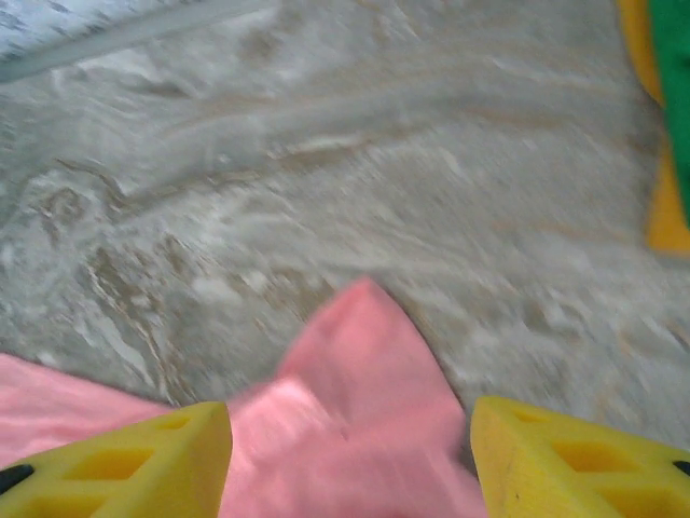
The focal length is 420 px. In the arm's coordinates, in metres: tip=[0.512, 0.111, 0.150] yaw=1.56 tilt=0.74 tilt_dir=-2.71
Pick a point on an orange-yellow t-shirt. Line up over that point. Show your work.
Orange-yellow t-shirt: at (663, 221)
Where the gripper would land: (442, 378)
Gap right in the image ~ 0.098 m
Gap up in the image ~ 0.065 m
Image right, in the arm's axes = (cos(yaw), sin(yaw)) = (cos(1.56), sin(1.56)) = (0.011, 1.000)
Image up, in the arm's axes = (-sin(yaw), cos(yaw)) = (-1.000, 0.011)
Move = gap right * image right + gap up * image up = 0.098 * (0.011, 1.000) + 0.065 * (-1.000, 0.011) = (-0.064, 0.099) m
Goal = tip + move = (0.512, 0.111) + (-0.064, 0.099) = (0.448, 0.210) m
Distance to move = sqrt((-0.064)**2 + 0.099**2) = 0.118 m
Lined up already (within 0.02 m)? 0.118 >= 0.02, so no
